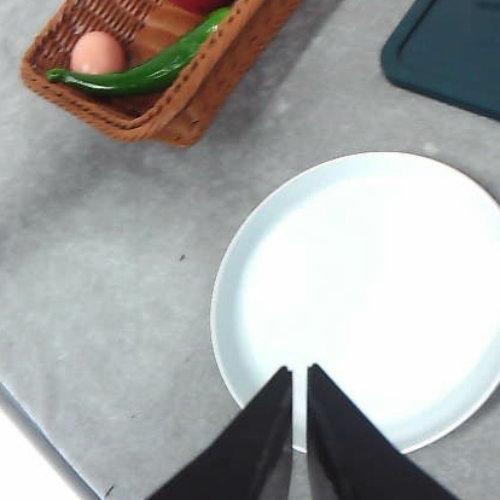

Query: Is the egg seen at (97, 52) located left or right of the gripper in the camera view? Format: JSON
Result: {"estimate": "left"}
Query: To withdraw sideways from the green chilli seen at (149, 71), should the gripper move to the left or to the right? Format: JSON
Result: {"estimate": "right"}
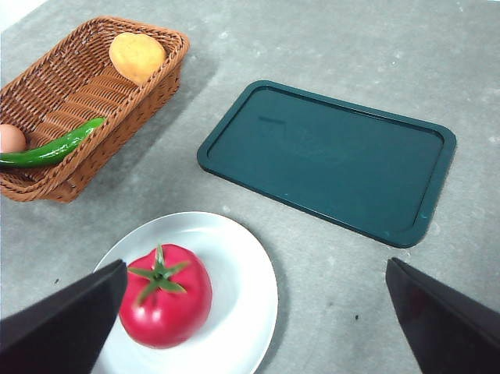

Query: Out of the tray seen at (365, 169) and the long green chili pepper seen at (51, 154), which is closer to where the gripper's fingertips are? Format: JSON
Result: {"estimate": "tray"}
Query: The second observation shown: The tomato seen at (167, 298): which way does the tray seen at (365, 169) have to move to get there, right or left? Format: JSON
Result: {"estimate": "left"}
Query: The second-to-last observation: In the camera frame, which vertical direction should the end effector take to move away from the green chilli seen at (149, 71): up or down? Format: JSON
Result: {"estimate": "down"}
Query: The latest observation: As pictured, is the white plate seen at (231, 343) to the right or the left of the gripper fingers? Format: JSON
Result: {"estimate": "left"}
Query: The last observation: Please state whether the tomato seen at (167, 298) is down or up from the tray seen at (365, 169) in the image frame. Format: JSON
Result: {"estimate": "down"}
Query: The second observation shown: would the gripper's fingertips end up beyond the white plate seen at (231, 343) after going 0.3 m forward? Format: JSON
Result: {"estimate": true}
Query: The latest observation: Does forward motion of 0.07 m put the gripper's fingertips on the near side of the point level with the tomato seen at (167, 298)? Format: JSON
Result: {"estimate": true}
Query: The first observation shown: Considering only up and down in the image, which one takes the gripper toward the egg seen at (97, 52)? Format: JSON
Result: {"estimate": "up"}
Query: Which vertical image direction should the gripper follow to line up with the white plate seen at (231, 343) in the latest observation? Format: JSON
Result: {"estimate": "down"}
